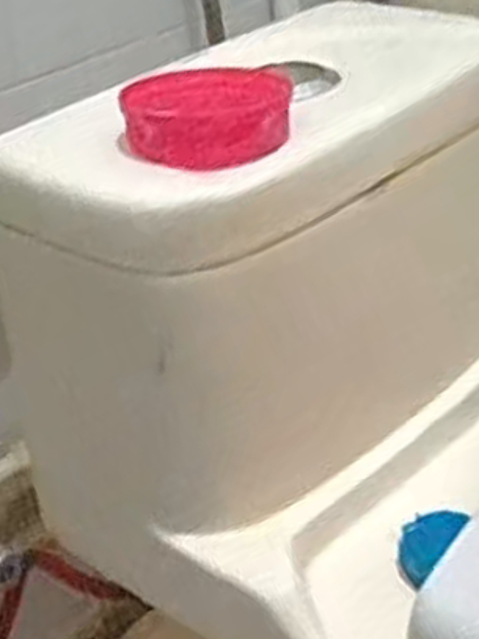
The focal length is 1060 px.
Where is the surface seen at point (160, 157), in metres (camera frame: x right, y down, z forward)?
(-0.041, -0.085, 0.555)

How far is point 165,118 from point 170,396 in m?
0.150

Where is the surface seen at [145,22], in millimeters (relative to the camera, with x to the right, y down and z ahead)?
(-83, -262, 927)

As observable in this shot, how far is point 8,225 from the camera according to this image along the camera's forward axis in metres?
0.590

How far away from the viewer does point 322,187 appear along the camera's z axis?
0.584m

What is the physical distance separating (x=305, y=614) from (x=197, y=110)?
27.8 cm

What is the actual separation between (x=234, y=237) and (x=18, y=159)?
127 mm

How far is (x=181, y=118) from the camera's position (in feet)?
1.802

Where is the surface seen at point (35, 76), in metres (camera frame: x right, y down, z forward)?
(-0.167, -0.199, 0.855)

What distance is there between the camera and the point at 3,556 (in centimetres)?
76.9

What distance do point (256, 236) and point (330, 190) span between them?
5.0cm

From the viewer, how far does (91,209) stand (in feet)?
1.793

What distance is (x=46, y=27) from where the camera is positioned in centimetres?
85.4

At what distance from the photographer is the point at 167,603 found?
2.180 ft

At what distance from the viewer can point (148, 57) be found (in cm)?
93.2

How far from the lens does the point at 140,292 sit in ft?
1.817
